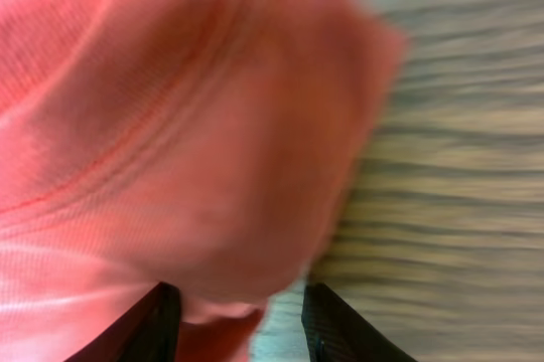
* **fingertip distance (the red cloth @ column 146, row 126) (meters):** 0.06
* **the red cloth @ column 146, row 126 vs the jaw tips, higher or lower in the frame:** higher
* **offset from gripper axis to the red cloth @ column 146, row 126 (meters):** left by 0.03 and up by 0.05
